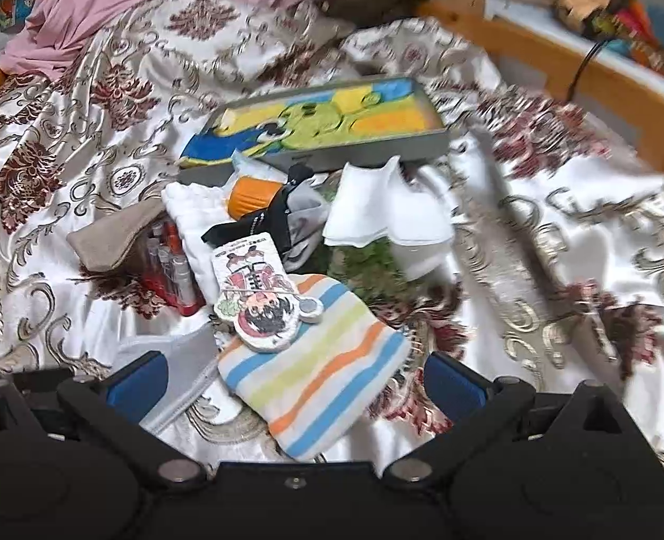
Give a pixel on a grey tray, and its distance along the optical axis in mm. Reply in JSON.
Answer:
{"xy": [368, 154], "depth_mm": 513}

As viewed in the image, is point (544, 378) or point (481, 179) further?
point (481, 179)

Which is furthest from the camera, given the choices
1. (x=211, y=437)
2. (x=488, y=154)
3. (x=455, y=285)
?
(x=488, y=154)

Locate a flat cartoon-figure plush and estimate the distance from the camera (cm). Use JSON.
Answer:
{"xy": [259, 303], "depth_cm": 28.7}

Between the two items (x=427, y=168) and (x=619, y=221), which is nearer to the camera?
(x=619, y=221)

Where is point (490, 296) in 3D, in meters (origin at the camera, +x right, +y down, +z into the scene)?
(0.147, 0.024, 0.343)

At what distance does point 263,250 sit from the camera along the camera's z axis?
1.012 ft

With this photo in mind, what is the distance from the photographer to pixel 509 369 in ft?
0.99

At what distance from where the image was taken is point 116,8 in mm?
901

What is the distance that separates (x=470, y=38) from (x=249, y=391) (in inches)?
32.71

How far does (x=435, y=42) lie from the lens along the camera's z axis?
0.75 metres

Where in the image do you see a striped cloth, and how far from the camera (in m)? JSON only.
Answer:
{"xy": [315, 372], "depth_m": 0.276}

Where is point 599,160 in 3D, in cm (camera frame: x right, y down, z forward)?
(33.2, -13.4, 39.0)

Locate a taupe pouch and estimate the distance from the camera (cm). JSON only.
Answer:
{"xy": [116, 244], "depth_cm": 31.6}

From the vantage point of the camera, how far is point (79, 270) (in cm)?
37.9

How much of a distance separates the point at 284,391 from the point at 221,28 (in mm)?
944

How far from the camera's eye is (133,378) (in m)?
0.10

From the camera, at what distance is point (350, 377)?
0.914ft

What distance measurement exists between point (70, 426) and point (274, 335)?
208 mm

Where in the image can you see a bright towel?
(327, 113)

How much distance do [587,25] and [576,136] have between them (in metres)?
0.36

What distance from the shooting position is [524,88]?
1.915 ft

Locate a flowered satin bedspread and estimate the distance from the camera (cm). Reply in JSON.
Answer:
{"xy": [36, 197], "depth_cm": 46.0}
